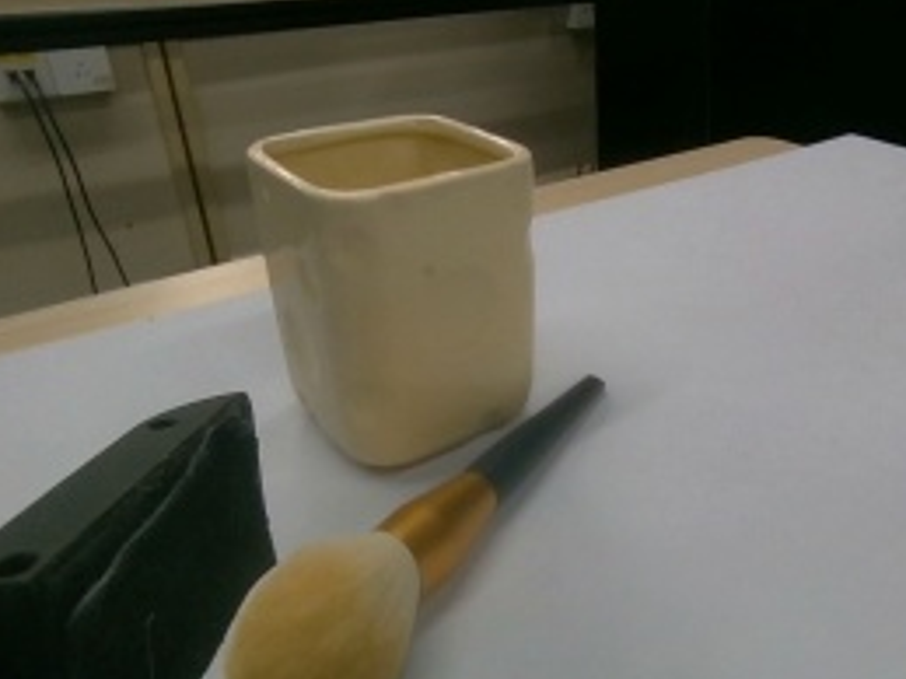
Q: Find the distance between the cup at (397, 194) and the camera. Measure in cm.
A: 22.9 cm.
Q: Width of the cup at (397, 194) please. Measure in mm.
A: 94 mm.
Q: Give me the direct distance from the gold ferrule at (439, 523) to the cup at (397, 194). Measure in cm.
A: 10.0 cm.
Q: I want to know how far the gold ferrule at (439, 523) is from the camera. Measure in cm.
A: 23.0 cm.
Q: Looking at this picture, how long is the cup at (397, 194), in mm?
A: 133 mm.
